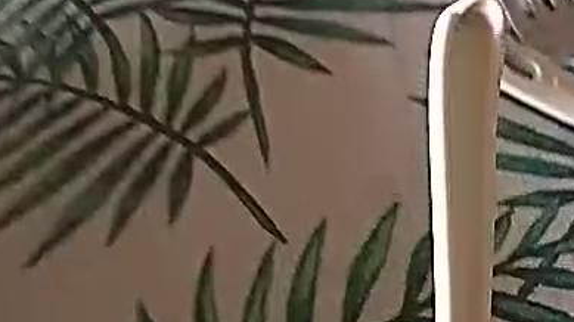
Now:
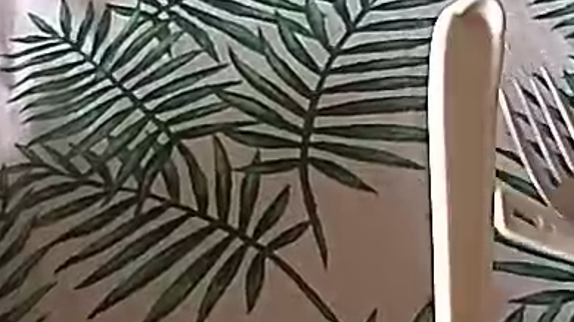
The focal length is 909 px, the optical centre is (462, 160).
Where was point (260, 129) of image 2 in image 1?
[197, 4]
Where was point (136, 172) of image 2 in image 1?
[50, 60]
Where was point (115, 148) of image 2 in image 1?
[29, 35]
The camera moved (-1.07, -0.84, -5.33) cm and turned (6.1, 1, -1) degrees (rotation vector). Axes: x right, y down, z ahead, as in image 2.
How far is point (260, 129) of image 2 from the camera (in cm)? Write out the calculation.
Same point in image 1: (197, 4)
Lens distortion: too large to triangulate
Depth ~ 30.2 cm
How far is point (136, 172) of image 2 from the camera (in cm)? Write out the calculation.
Same point in image 1: (50, 60)
Lens distortion: too large to triangulate
Depth ~ 28.3 cm
